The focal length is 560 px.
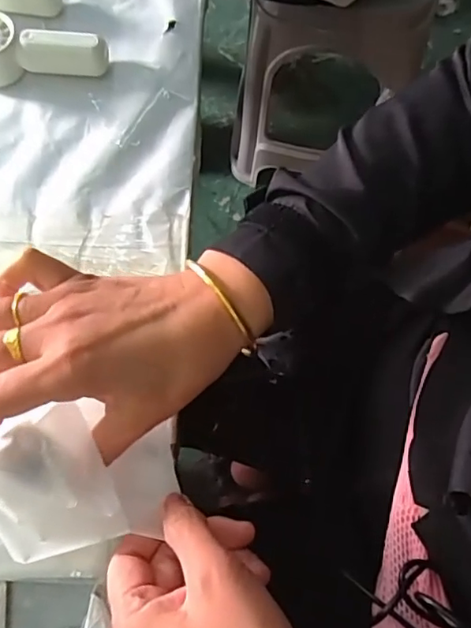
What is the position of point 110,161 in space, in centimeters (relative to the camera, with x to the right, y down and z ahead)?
(-9.3, -11.3, 41.0)

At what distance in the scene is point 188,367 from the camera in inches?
11.23

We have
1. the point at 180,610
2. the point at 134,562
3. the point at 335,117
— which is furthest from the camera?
the point at 335,117

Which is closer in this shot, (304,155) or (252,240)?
(252,240)

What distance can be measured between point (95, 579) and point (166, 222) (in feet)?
0.762

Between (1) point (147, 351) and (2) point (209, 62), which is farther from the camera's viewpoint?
(2) point (209, 62)

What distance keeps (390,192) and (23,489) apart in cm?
25.7

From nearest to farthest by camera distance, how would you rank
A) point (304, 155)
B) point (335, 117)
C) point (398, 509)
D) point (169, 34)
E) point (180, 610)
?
point (180, 610), point (398, 509), point (169, 34), point (304, 155), point (335, 117)

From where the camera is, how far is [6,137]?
41.7cm

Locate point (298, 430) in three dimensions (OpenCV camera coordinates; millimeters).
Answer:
(51, 93, 452)

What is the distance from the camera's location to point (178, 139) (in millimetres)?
420

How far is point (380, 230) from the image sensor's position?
1.040 ft

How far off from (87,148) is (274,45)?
0.576 meters

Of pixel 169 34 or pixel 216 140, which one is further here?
pixel 216 140

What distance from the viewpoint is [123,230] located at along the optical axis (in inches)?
15.53

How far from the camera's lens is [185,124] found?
42.4cm

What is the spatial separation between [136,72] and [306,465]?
33.5 cm

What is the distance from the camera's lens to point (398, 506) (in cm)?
36.6

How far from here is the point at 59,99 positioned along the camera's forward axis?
0.429 m

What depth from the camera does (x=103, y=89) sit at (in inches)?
17.00

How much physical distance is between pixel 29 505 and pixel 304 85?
1191mm

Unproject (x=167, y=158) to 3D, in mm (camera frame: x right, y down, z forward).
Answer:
(-51, -116, 412)

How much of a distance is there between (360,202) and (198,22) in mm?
254
